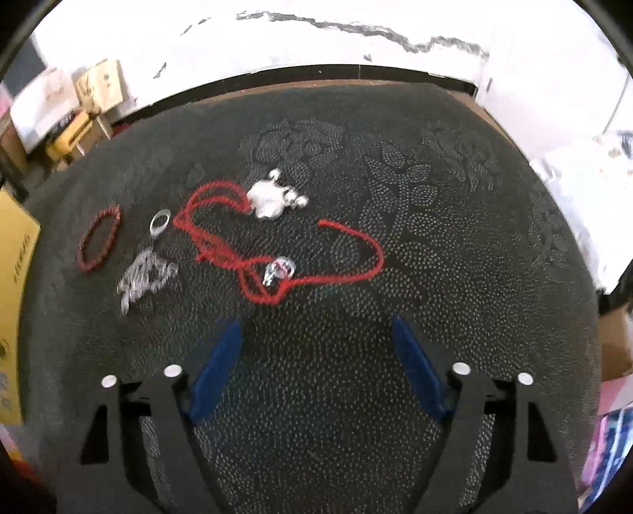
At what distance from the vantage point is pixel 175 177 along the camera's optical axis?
0.180 m

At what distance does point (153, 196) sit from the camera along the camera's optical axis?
0.564 ft

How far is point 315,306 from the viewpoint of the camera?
0.128m

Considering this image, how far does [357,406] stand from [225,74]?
1.572m

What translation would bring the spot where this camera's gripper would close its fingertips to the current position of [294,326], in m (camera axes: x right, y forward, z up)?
(-0.013, -0.006, 0.001)

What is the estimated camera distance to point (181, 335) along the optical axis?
0.398ft

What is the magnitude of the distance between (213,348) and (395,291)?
0.097m

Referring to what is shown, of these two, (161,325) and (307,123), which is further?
(307,123)

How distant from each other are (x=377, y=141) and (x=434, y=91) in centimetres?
18.5

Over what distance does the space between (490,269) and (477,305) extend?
0.097 feet

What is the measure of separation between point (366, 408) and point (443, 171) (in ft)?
0.592

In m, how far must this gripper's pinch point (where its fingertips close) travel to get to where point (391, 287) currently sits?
0.045

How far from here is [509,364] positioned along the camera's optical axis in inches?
4.06

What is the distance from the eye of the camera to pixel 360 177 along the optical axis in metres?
0.168

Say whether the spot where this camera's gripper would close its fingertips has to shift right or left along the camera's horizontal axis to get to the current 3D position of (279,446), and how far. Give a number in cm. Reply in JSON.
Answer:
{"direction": "left", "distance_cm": 2.0}

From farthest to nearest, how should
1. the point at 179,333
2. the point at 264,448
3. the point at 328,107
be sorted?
the point at 328,107 > the point at 179,333 > the point at 264,448

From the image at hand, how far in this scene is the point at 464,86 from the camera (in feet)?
3.541

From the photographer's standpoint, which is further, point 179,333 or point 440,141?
point 440,141

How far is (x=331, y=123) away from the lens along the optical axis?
0.201 meters

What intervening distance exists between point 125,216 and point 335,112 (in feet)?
0.736

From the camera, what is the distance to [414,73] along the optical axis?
1.066 m

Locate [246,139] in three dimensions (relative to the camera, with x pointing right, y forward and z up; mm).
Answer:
(-65, 195, 109)

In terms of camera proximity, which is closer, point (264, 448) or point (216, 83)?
point (264, 448)

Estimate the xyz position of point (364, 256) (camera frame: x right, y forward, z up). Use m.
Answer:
(0.027, 0.140, 0.001)

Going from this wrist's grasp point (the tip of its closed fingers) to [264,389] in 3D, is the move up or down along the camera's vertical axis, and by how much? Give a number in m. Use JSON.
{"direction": "down", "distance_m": 0.030}

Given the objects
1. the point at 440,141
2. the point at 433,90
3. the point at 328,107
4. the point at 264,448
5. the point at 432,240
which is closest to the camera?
the point at 264,448

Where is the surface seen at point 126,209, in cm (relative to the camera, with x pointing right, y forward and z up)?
(-17.7, 16.9, 4.6)
